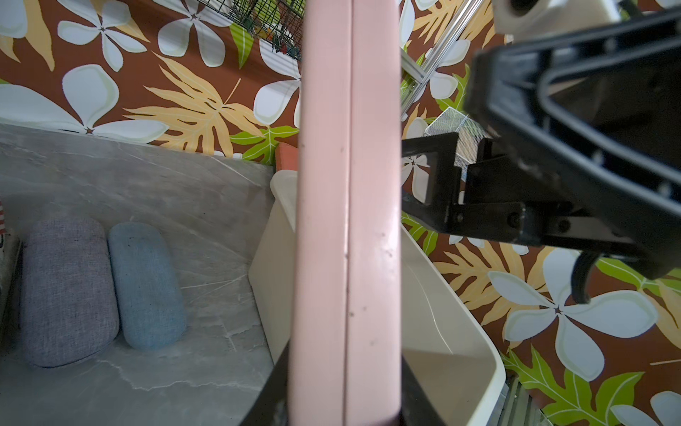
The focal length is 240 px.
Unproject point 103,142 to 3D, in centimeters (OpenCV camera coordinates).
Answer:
(-40.5, -10.9, 40.9)

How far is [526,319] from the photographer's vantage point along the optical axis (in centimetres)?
58.4

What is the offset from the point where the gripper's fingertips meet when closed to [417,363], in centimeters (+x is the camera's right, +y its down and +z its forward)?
(12.0, 16.7, 26.8)

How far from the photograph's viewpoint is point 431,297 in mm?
365

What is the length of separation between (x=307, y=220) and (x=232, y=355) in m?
0.319

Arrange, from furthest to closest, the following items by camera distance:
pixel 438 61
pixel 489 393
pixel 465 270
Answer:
pixel 438 61 > pixel 465 270 > pixel 489 393

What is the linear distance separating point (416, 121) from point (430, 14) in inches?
10.36

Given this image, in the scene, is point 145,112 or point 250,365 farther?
point 145,112

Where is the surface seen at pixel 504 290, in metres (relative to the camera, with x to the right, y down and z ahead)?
(0.428, 0.193, 0.617)

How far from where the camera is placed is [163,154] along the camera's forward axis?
0.466 m

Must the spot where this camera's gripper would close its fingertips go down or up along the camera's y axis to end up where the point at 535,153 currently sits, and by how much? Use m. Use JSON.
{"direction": "up", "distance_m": 0.063}

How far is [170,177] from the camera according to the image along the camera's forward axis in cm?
43.7

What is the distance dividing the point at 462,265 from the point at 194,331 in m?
0.664

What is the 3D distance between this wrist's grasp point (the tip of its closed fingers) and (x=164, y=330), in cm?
25.8

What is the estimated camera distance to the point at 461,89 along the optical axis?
0.687 m

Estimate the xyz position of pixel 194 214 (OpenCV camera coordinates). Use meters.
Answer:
(-0.249, 0.007, 0.413)

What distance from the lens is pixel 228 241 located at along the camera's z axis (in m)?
0.413

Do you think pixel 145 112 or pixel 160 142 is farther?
pixel 160 142

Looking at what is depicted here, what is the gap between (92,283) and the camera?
245mm

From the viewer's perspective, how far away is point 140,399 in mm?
233

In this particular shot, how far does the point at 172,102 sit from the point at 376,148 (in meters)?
0.554

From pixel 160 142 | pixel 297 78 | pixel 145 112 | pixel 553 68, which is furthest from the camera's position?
pixel 297 78

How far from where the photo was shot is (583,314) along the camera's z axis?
0.514 m

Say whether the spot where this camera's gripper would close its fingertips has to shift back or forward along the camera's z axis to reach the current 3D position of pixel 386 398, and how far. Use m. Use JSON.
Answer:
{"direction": "back", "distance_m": 0.037}

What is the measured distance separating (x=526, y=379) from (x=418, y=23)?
0.886 m

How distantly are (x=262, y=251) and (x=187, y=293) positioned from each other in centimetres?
10.8

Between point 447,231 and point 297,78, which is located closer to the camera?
point 447,231
